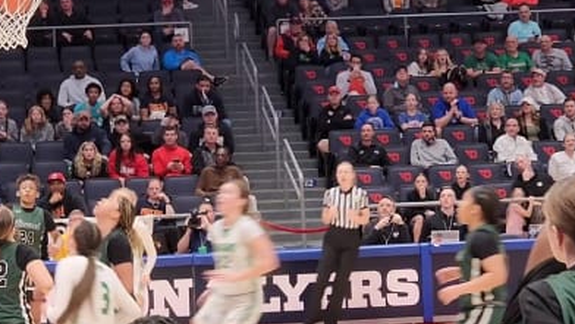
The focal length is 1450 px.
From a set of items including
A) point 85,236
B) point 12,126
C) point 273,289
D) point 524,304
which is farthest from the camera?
point 12,126

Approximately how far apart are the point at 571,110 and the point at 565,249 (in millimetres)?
16379

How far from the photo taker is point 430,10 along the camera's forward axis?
934 inches

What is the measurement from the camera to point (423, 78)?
2152 cm

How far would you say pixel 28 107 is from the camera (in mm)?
19982

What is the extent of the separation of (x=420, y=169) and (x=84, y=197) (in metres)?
4.39

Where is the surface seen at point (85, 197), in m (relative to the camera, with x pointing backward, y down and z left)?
(-18.07, 0.44, 2.52)

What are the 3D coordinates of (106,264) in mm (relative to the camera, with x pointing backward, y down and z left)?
(-9555, 678, 1196)

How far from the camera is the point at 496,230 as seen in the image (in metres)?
9.24

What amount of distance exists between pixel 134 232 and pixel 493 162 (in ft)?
32.7

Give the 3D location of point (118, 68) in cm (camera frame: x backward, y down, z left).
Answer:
(-2161, -140, 253)

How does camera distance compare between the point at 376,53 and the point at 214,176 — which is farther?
the point at 376,53

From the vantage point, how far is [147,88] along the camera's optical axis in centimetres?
2040

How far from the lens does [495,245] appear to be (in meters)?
9.13

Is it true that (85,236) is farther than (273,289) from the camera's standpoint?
No

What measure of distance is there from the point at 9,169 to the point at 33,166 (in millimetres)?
303

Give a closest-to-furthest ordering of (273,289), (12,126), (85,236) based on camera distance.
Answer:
1. (85,236)
2. (273,289)
3. (12,126)

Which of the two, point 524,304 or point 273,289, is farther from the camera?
point 273,289

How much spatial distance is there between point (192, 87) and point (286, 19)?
2.42m

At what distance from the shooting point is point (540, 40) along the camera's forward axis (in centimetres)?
2242

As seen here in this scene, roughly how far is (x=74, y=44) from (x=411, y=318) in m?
8.24

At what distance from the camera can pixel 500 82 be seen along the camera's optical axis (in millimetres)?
21304

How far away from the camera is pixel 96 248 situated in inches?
337
